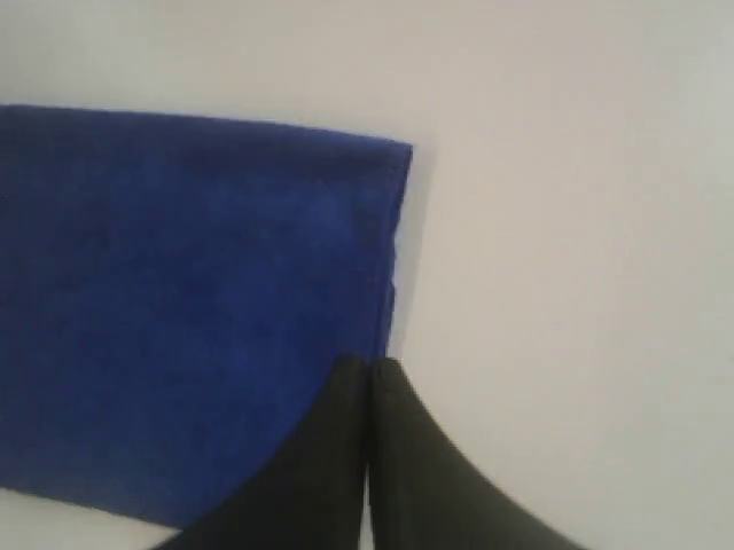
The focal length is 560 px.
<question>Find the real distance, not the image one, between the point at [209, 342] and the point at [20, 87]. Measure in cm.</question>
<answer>Roughly 17.7 cm.</answer>
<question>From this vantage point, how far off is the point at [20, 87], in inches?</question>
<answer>It's about 11.8 in away.</answer>
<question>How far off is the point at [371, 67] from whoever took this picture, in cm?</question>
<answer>I'd estimate 26.6 cm.</answer>
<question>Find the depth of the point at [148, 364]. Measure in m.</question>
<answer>Roughly 0.252 m from the viewpoint.</answer>
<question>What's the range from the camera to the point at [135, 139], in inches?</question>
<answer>10.6 in or so.</answer>
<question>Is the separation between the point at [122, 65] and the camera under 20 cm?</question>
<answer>no</answer>
